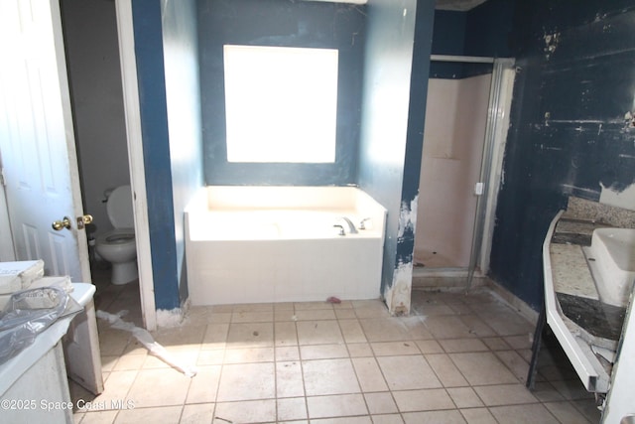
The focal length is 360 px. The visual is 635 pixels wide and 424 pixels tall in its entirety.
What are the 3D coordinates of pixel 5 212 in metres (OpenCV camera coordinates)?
(-1.72, 0.01, 1.97)

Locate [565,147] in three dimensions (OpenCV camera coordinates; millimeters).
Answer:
(1518, -395, 2191)

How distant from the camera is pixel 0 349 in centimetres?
85

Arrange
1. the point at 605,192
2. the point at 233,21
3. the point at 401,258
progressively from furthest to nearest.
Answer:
the point at 233,21, the point at 401,258, the point at 605,192

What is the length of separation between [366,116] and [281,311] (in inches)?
69.7

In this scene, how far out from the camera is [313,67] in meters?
3.24

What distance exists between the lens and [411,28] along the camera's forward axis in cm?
216

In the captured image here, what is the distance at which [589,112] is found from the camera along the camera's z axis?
2.02 meters

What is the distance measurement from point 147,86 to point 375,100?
5.48 feet

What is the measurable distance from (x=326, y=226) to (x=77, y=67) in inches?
99.3

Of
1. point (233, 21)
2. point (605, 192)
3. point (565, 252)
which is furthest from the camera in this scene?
point (233, 21)

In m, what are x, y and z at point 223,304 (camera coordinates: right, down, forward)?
(-0.68, 0.67, 2.58)

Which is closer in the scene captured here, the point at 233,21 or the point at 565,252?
the point at 565,252

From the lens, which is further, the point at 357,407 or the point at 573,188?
the point at 573,188

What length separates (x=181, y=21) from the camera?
7.72ft

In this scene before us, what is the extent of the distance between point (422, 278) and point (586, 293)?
1.76 meters

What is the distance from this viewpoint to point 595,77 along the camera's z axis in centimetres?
198

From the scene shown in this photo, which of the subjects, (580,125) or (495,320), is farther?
(495,320)

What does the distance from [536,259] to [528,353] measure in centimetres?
66

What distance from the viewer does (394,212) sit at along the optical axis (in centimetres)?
245

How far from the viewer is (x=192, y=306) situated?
2541 mm

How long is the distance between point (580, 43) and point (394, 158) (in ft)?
4.05

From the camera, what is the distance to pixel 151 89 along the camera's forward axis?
1.98 m
